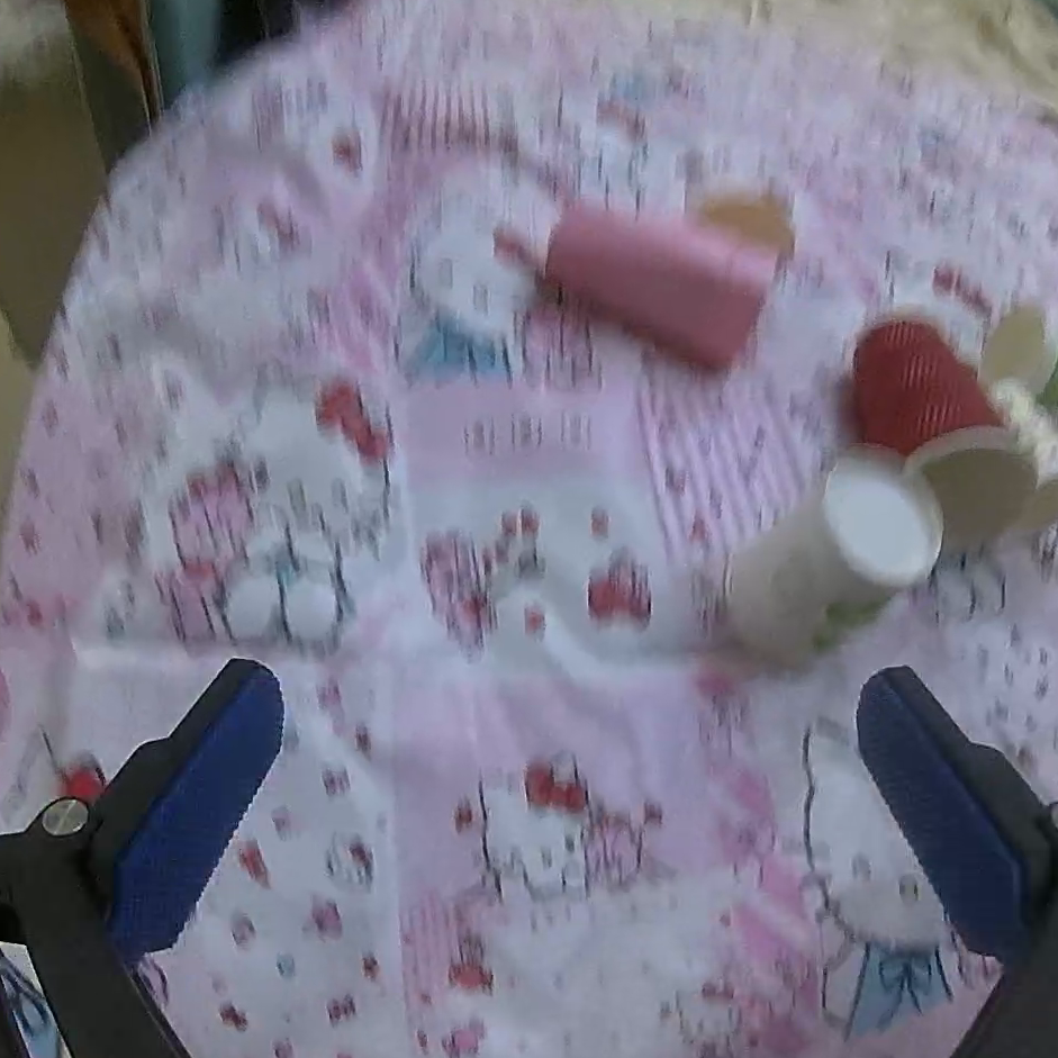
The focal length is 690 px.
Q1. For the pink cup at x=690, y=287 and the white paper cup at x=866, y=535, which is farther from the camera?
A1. pink cup

